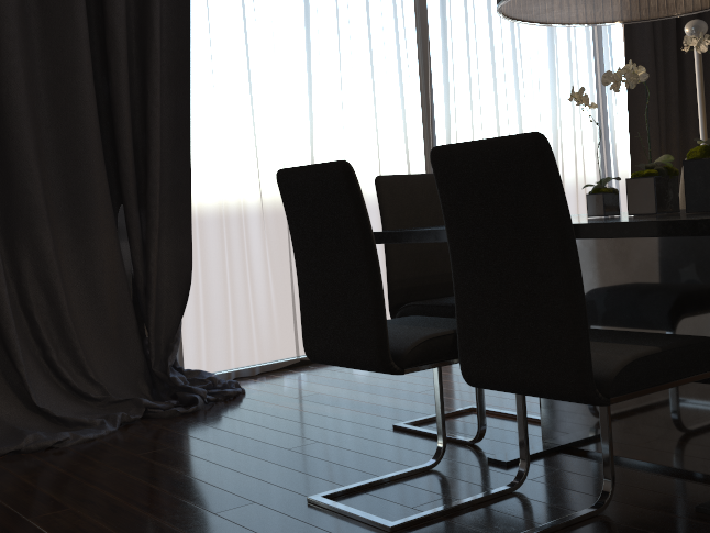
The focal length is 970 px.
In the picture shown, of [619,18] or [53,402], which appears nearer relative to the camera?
[619,18]

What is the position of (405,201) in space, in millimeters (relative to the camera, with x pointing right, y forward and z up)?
(194, 3721, 251)

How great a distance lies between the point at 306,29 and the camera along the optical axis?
5.35 m

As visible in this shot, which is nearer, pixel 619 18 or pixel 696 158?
pixel 696 158

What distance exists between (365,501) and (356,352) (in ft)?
1.64

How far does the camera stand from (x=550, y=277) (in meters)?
1.97

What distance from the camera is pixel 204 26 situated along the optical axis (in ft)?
16.3

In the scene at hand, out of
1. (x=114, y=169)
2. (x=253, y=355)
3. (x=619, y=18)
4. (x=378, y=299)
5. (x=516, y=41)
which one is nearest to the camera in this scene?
(x=378, y=299)

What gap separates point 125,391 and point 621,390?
9.92 feet

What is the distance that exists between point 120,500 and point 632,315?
1659 millimetres

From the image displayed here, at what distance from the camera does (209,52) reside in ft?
16.3

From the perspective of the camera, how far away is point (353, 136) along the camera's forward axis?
563 cm

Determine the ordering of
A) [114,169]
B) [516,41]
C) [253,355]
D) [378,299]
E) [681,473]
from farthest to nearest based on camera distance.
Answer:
[516,41] → [253,355] → [114,169] → [681,473] → [378,299]

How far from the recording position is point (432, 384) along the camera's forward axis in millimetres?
4565

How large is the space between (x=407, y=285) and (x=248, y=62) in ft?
6.52

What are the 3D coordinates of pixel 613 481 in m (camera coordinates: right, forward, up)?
(0.68, 2.54, -0.57)

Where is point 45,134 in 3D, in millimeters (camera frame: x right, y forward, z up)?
(-1352, 4360, 584)

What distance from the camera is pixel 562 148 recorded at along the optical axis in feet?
22.5

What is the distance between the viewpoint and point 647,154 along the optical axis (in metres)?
6.95

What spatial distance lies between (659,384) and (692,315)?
0.72 m

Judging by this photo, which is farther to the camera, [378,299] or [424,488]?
[424,488]

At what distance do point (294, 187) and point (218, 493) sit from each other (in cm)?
101

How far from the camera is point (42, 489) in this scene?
10.8ft
